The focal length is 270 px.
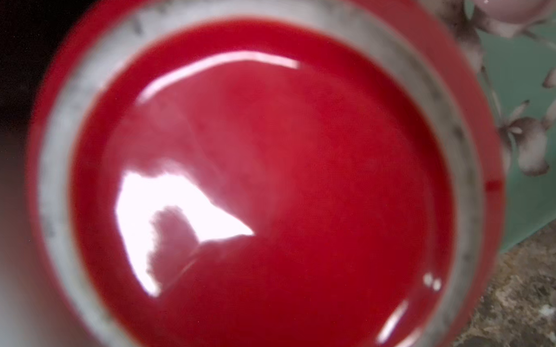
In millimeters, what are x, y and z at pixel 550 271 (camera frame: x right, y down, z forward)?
(148, 50, 130)

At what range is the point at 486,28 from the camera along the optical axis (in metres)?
0.101

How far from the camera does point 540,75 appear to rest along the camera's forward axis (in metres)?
0.103

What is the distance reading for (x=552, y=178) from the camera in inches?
4.33

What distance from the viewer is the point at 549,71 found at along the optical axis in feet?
0.335

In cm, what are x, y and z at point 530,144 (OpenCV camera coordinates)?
(11.8, -1.2, 11.1)

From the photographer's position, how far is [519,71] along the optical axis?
10.4 centimetres

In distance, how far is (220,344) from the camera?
47 mm

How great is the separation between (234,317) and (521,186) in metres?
0.143

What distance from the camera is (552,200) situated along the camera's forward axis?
106 mm

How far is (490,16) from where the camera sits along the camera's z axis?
10.0cm

